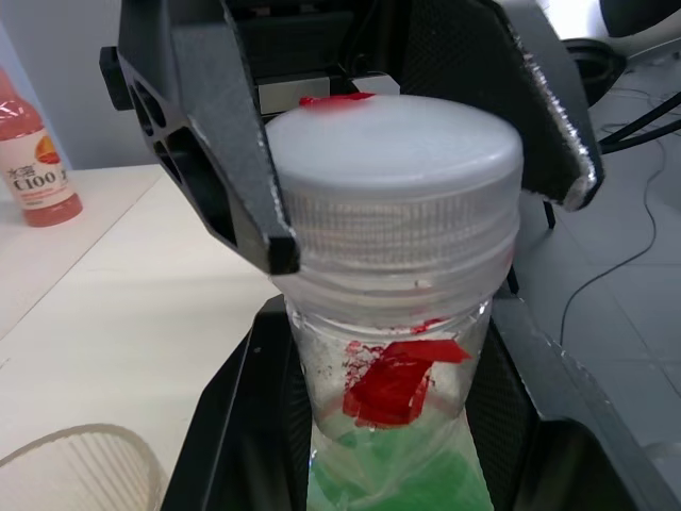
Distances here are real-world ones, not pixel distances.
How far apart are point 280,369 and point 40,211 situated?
21.68 inches

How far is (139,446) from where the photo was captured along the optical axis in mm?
144

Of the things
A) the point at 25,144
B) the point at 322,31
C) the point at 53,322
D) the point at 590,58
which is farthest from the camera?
the point at 25,144

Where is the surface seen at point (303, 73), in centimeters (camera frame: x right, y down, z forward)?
(-0.9, -4.3, 10.0)

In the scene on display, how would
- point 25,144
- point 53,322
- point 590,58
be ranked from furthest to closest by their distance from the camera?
1. point 25,144
2. point 53,322
3. point 590,58

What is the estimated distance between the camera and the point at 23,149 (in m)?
0.465

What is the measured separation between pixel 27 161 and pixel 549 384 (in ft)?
1.886

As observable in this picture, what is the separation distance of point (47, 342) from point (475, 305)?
1.232 ft

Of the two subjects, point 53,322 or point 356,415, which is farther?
point 53,322

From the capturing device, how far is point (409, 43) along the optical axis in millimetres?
86

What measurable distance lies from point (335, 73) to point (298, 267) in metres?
0.067

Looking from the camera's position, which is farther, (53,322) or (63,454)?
(53,322)

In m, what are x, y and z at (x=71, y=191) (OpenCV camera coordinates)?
(-0.333, -0.076, 0.517)

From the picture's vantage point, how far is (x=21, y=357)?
0.318m

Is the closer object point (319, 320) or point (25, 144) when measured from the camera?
point (319, 320)

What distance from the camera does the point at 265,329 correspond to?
0.068m

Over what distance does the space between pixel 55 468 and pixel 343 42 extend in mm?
169

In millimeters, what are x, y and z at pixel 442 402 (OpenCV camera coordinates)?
(16, 23, 65)

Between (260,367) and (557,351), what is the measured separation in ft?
0.148

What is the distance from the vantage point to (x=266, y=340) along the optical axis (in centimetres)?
6.7

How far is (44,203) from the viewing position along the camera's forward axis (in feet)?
1.599

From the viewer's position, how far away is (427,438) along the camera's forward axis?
7.2 centimetres

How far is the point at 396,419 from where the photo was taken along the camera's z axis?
2.50 inches
